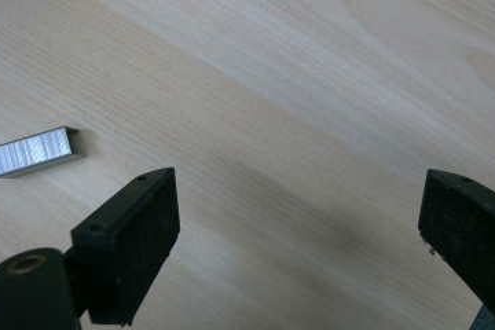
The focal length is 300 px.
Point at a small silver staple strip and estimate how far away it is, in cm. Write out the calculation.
Position in the image: (43, 150)
Edges: (29, 136), (39, 169)
Size in pixels = √((39 - 29)² + (169 - 136)²) = 34 px
Physical size ≈ 1.4 cm
Distance from the camera = focal length × physical size / size in pixels = 300 × 1.4 / 34 = 12.4 cm
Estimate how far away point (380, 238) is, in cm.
12.7
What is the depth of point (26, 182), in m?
0.130
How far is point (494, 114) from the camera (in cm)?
12.9
